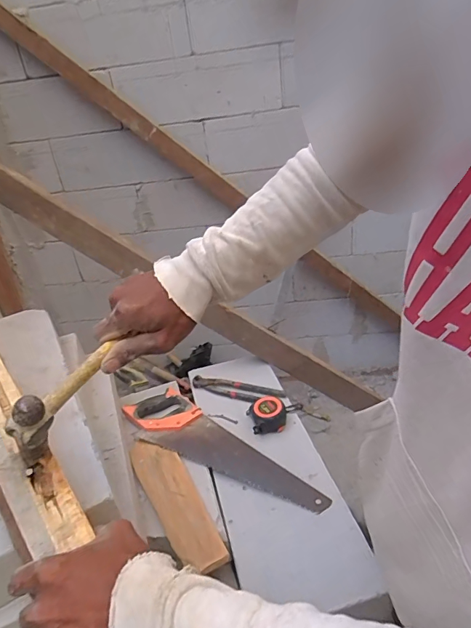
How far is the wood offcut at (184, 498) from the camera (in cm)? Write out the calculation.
Endpoints: (146, 442), (211, 572)
True span ≈ 24.8 cm
Span in the image = √((211 − 146)² + (572 − 442)²) = 145 px
Focal length ≈ 420 px
Distance = focal length × true span ÷ span in the image = 420 × 24.8 ÷ 145 = 71.8 cm
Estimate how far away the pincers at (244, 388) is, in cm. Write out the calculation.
Endpoints: (192, 379), (286, 398)
True span ≈ 21.6 cm
Span in the image = √((286 − 192)² + (398 − 379)²) = 96 px
Distance = focal length × true span ÷ span in the image = 420 × 21.6 ÷ 96 = 94.5 cm
